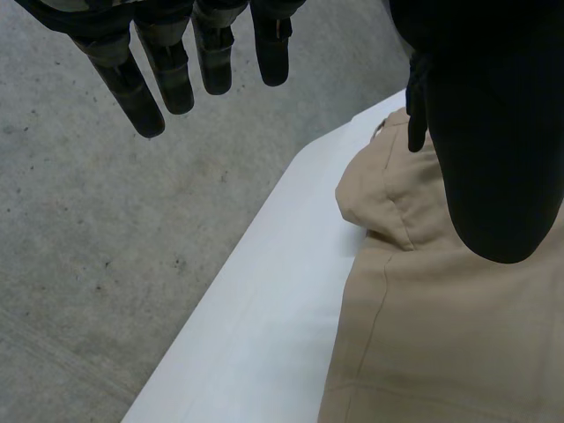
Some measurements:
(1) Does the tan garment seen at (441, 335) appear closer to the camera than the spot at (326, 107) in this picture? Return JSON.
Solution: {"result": true}
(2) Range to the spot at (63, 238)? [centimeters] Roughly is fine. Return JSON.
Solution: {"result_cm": 52}
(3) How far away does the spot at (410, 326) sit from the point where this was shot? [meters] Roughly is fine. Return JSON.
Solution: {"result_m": 0.24}
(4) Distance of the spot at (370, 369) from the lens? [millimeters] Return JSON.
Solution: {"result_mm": 245}
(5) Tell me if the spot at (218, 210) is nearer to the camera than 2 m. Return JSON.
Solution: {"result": true}
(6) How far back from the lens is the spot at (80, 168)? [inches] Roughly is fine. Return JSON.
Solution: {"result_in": 22}
